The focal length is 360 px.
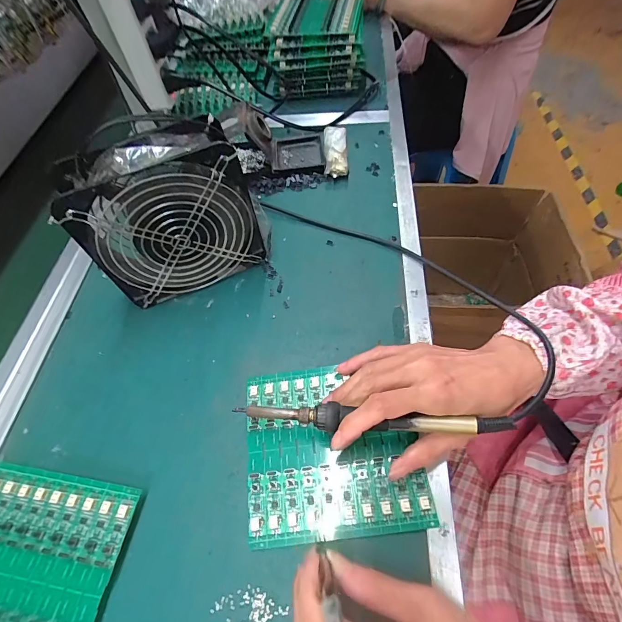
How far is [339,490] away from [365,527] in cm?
3.1

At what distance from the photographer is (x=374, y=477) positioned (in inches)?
11.02

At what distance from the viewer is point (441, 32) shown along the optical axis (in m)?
0.692

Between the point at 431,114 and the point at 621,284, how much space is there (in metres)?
0.736

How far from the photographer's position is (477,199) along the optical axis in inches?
35.29

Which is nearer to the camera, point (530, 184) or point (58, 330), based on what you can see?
point (58, 330)

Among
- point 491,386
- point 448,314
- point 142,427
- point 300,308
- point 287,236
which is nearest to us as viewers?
point 491,386

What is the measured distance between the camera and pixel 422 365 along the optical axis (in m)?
0.270

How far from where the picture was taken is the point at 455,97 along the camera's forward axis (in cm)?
87.0

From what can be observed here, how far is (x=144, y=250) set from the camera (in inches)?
12.96

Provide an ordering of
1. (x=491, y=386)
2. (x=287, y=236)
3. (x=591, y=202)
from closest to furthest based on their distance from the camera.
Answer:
(x=491, y=386)
(x=287, y=236)
(x=591, y=202)

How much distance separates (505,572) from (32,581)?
0.398 meters

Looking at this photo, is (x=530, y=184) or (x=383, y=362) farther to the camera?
(x=530, y=184)

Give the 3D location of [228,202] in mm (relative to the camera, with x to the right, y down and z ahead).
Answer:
(-75, -98, 325)

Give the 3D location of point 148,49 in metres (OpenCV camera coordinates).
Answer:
(-0.207, -0.333, 0.457)

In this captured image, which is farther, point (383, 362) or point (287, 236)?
point (287, 236)

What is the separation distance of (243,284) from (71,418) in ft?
0.678

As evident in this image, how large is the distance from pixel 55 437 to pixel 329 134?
1.530 feet

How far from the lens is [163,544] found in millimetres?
271

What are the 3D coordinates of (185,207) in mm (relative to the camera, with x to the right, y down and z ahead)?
(-109, -90, 312)

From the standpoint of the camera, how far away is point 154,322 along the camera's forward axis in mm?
375

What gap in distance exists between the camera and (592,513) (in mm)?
253

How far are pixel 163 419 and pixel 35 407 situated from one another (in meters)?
0.137
